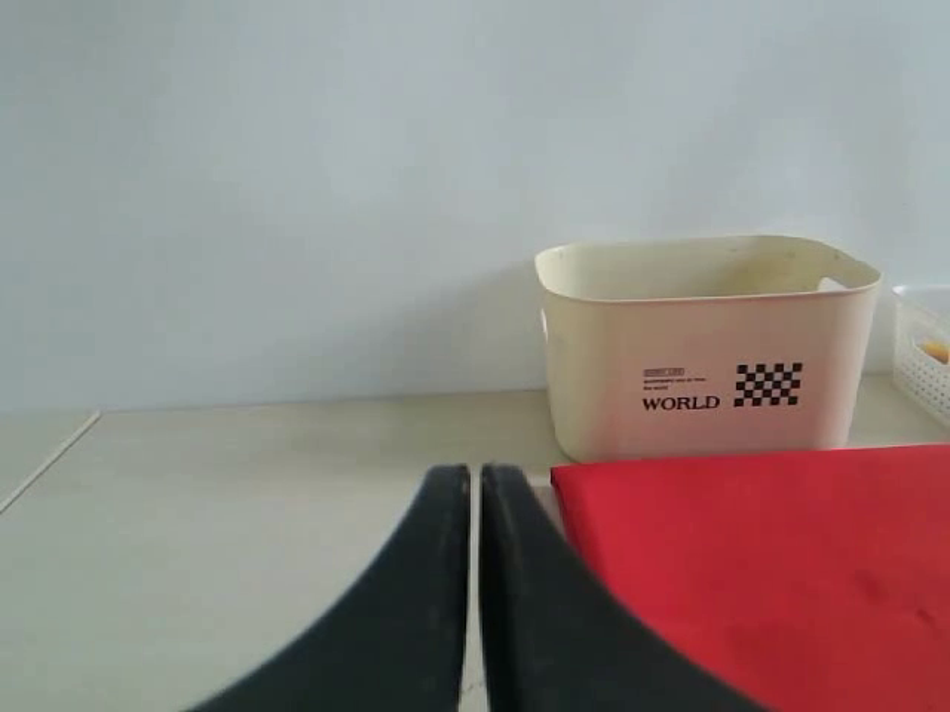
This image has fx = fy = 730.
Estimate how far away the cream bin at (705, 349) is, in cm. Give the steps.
True span ≈ 23.8 cm
Opposite edges: (545, 354), (869, 337)
Apparent span = sqrt((869 - 545)^2 + (354 - 337)^2) = 324 px
Depth = focal length * true span / apparent span = 730 * 23.8 / 324 = 53.6 cm
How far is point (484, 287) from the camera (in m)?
0.679
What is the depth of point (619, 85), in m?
0.614
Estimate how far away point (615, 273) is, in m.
0.688
